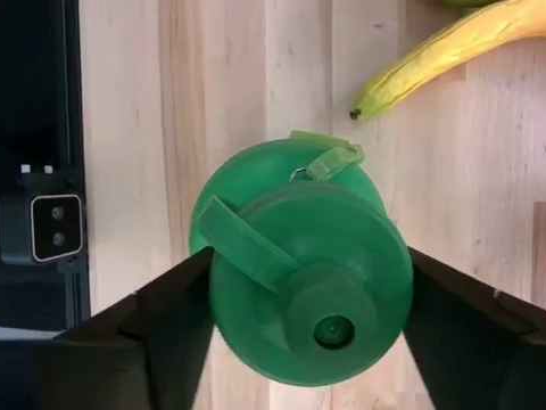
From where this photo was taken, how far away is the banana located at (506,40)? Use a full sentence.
The banana located at (506,40) is at a depth of 21.1 centimeters.

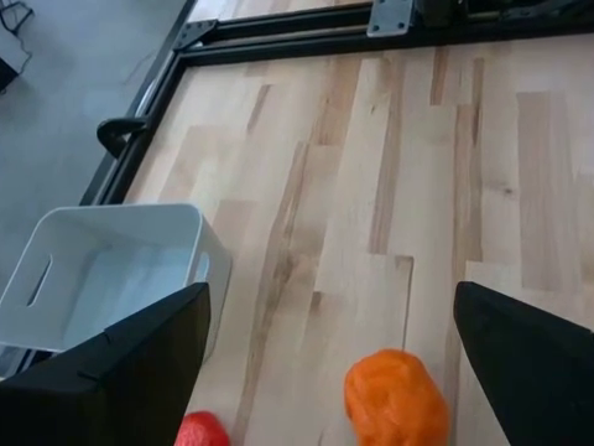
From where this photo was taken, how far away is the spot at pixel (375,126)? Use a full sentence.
The spot at pixel (375,126) is at a depth of 44.9 centimeters.

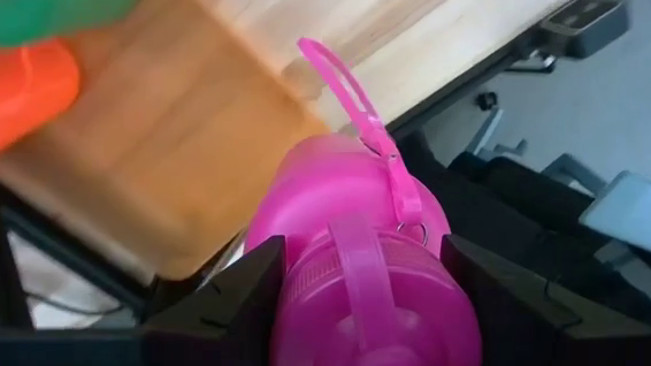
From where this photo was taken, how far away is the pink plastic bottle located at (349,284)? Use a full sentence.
The pink plastic bottle located at (349,284) is at a depth of 7.0 centimeters.

